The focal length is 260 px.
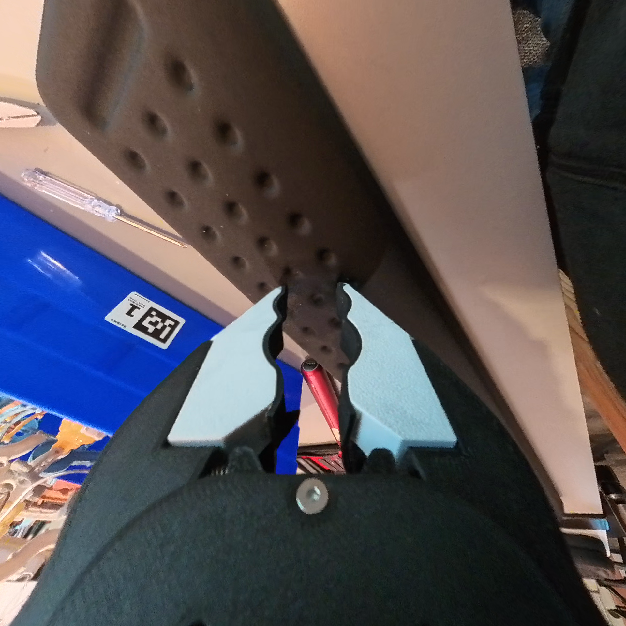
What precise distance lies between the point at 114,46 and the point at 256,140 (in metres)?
0.056

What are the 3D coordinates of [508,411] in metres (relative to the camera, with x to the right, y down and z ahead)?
(0.172, 0.086, 0.230)

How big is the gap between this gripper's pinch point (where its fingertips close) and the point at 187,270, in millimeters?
97

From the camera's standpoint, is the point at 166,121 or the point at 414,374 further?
the point at 166,121

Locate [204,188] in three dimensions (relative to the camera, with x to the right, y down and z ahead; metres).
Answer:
(-0.051, -0.058, 0.123)

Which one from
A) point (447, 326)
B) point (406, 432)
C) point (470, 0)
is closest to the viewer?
point (406, 432)

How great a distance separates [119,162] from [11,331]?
0.099 m

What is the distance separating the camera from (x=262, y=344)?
0.091m

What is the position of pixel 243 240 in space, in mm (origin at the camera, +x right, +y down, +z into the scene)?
(-37, -38, 139)

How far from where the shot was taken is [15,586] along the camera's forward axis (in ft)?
1.005

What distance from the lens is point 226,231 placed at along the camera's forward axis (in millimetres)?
137

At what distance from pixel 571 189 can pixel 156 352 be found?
0.727 feet

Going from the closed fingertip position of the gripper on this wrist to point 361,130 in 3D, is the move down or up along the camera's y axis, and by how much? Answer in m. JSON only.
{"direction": "up", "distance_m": 0.065}

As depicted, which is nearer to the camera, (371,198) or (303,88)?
(303,88)

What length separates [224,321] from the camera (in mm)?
218

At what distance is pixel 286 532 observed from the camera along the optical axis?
4.5 cm

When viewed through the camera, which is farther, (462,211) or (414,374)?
(462,211)

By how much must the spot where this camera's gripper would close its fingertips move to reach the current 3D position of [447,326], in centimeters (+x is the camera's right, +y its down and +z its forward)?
(8.3, 2.4, 1.0)

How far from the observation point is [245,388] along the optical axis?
7.5 cm

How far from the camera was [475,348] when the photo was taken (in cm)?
19.2

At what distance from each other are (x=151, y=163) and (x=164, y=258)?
7.5cm

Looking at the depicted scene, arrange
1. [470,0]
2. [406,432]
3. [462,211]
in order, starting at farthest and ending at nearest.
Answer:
[462,211] > [470,0] > [406,432]

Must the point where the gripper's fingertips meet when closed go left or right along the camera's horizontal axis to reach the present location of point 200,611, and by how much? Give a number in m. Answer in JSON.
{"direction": "left", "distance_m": 0.016}

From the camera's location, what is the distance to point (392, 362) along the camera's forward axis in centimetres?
8.4

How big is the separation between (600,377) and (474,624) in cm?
85.1

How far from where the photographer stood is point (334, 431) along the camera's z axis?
0.279 metres

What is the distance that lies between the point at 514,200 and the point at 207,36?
142mm
